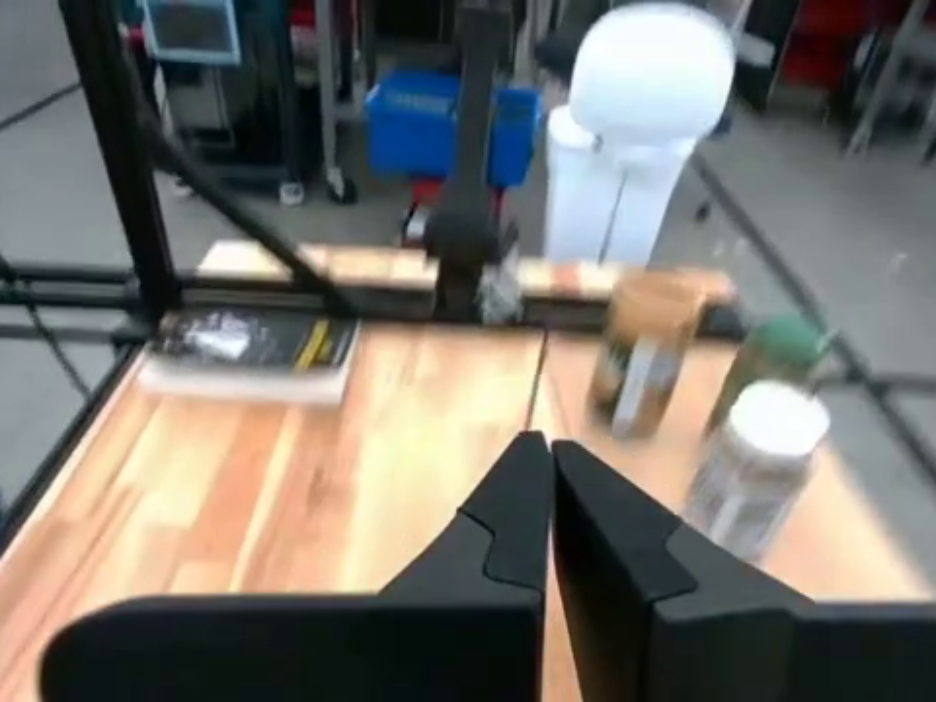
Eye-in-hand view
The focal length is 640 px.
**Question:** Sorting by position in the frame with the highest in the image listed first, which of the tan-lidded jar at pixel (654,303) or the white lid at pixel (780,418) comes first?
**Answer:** the tan-lidded jar

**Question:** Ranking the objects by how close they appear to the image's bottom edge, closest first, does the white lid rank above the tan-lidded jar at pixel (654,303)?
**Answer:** yes

